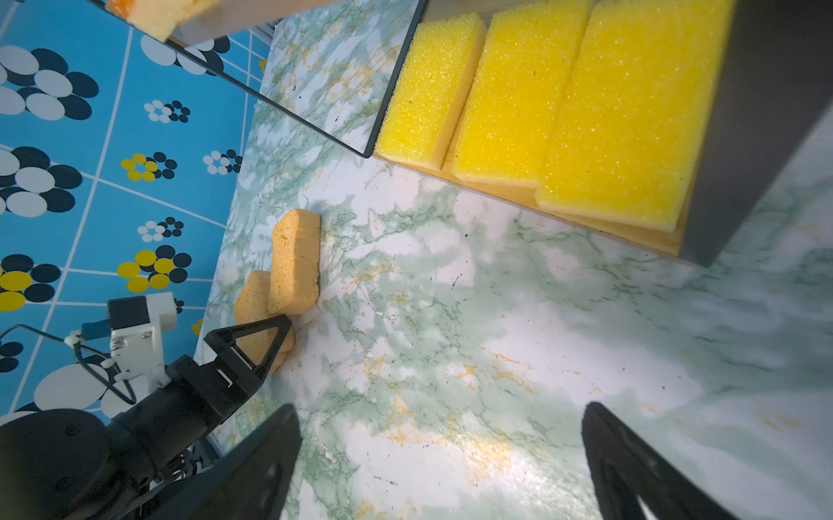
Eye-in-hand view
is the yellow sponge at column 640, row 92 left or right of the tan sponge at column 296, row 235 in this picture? right
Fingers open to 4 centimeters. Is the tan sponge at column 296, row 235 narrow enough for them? Nope
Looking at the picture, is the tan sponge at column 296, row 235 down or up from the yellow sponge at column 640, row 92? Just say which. down
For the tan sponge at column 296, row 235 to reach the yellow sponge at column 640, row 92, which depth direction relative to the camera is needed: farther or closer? closer
